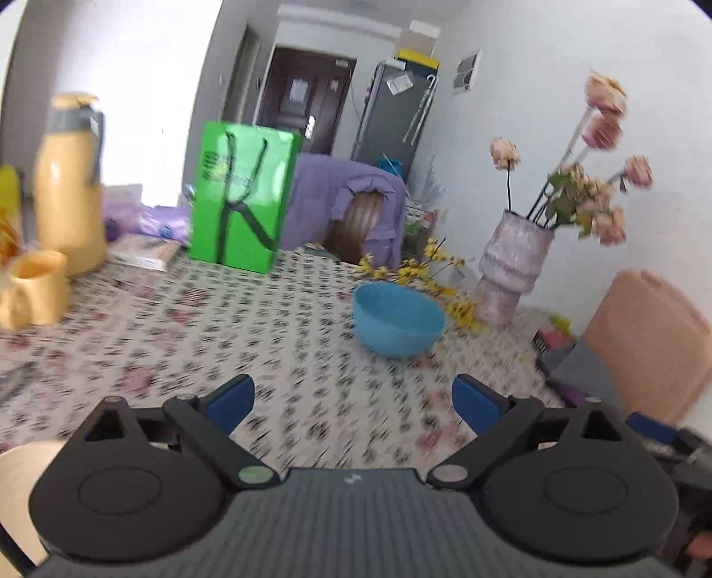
Operator: Measure the width of the blue rounded dish from the image. [cm]
Robot: 13.3
Operator: The green paper bag at column 245, row 171 and the blue rounded dish at column 414, row 319: distance, in cm?
Robot: 40.5
Operator: Find the depth of the pale purple vase. [cm]
Robot: 62.9
